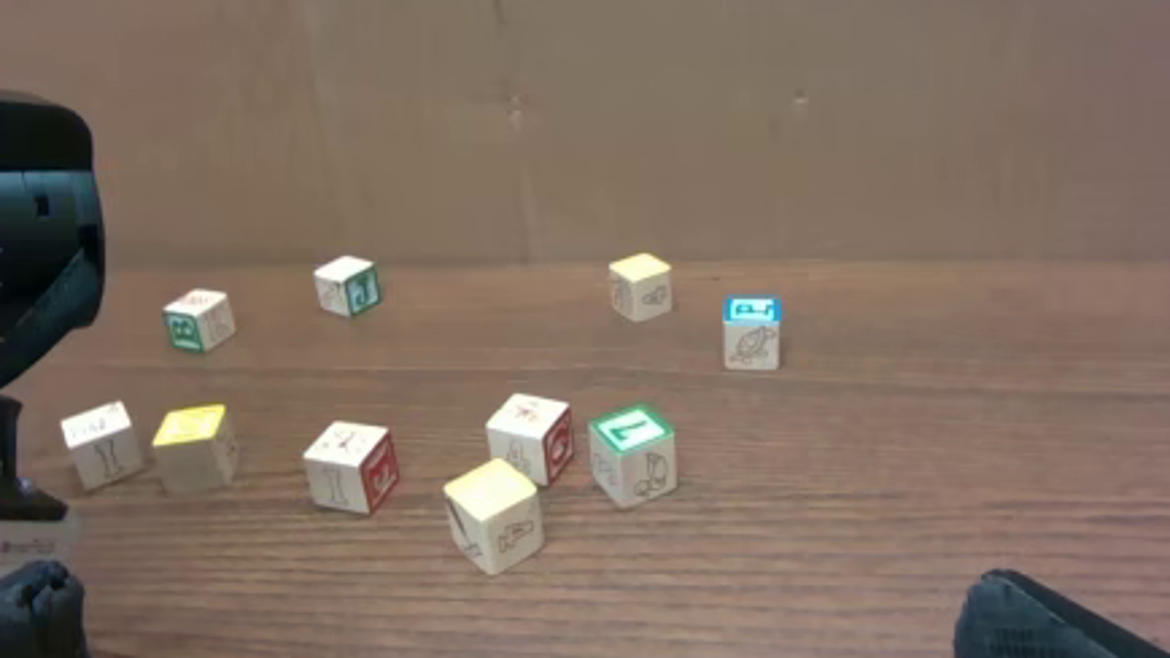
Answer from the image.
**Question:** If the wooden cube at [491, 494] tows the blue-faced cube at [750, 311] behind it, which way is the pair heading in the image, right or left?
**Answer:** left

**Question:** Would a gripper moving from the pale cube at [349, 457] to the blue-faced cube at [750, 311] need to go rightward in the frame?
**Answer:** yes

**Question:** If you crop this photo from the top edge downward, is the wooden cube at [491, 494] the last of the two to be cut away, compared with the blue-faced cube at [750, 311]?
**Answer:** yes

